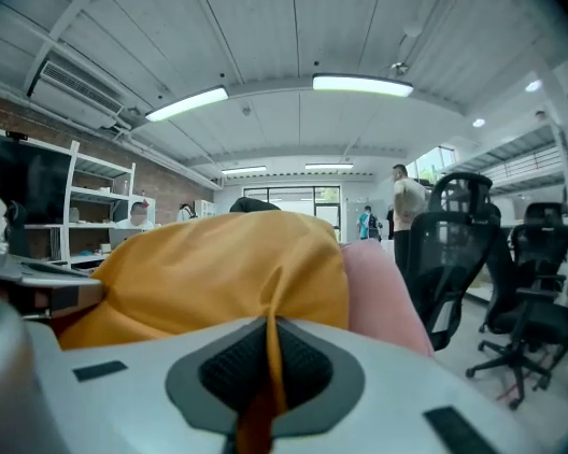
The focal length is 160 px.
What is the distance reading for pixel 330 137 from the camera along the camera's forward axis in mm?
3180

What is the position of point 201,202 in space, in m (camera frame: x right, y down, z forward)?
(-2.399, -0.730, 4.395)

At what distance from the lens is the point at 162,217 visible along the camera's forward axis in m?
3.170

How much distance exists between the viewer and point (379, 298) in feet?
0.815

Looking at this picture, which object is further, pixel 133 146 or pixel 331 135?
pixel 331 135

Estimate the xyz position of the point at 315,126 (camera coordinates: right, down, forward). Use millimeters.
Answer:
(615, -1906, 2810)

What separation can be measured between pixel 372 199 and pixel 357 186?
0.607 meters

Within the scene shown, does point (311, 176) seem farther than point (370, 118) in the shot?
Yes

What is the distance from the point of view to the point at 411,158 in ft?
11.237

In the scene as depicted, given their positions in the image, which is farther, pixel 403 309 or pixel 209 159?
pixel 209 159

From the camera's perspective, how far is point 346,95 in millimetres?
1955

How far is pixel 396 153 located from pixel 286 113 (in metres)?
2.866

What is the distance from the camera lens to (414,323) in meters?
0.194

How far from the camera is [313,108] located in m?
2.305

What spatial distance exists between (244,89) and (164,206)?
3.010m

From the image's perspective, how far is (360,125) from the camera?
267.6cm

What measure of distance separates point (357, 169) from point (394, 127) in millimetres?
1967
